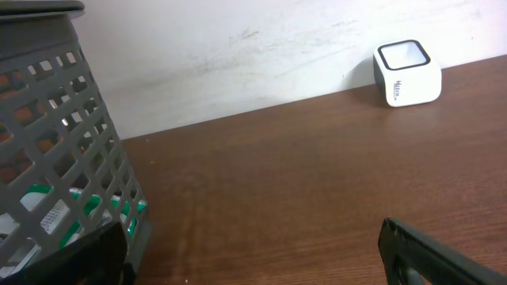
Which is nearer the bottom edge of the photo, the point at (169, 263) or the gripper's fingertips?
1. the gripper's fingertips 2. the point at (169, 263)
2

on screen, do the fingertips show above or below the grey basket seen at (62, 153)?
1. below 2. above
1

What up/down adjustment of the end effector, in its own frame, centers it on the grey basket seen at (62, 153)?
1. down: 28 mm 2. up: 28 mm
1

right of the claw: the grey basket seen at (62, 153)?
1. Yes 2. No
2

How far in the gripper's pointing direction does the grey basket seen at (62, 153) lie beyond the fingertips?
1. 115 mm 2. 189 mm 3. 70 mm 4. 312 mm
1

